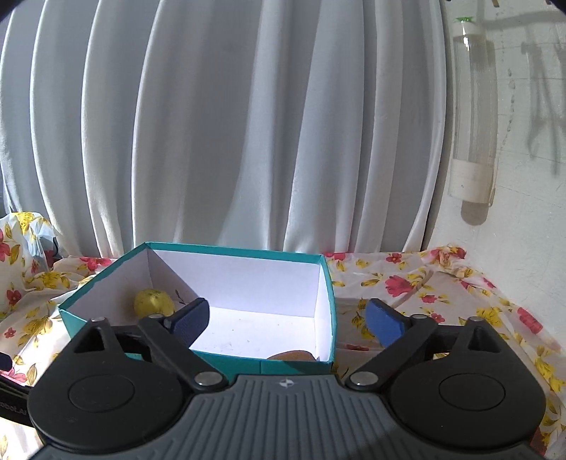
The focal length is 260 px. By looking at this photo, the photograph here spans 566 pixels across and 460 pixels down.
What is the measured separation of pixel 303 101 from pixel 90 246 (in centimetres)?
59.6

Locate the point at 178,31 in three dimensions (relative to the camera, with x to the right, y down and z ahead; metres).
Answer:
(-0.209, -0.402, 0.363)

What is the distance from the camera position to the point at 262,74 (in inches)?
17.73

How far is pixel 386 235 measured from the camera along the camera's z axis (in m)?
0.643

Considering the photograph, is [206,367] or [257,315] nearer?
[206,367]

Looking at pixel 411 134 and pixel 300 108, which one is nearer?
pixel 300 108

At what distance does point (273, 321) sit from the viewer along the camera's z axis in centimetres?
38.9

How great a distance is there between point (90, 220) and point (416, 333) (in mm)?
667

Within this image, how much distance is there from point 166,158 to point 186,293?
0.265 meters

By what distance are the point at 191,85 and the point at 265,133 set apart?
0.596 feet

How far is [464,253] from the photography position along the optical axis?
0.518m

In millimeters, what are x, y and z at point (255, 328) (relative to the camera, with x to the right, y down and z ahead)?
(-46, 132, 372)

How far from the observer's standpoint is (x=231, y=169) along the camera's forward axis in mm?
523

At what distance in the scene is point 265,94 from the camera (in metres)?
0.466

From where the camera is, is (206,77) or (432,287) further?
(432,287)

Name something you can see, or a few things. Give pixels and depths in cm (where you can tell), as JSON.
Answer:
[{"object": "clear bottle", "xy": [473, 116]}, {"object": "white curtain", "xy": [229, 124], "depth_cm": 48.6}, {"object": "brown fruit", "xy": [291, 355]}, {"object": "yellow-green fruit", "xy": [154, 302], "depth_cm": 33.5}]

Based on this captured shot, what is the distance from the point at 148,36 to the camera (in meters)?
0.361

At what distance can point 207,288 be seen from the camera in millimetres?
402
